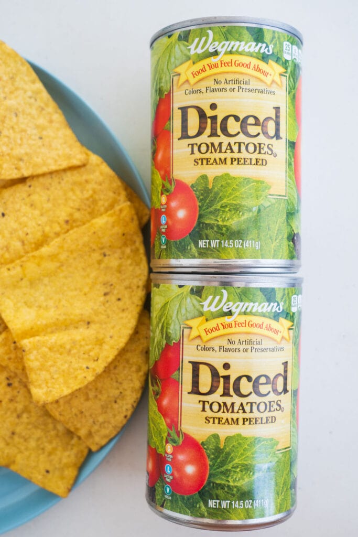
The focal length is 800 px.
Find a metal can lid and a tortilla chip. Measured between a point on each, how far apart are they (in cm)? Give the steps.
Metal can lid: pixel (227, 23), depth ≈ 35.9 cm
Tortilla chip: pixel (108, 393), depth ≈ 42.6 cm
Difference across the image ≈ 18.7 cm
Depth difference = 42.6 - 35.9 = 6.7 cm
Distance = √(difference across the image² + depth difference²) = √(18.7² + 6.7²) = 19.9 cm
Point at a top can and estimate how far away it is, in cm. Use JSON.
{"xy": [226, 146], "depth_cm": 36.0}
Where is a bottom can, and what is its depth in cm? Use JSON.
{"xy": [224, 400], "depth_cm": 36.4}
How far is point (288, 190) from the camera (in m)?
0.367
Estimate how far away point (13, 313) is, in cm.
40.9
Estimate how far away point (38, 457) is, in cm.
42.8
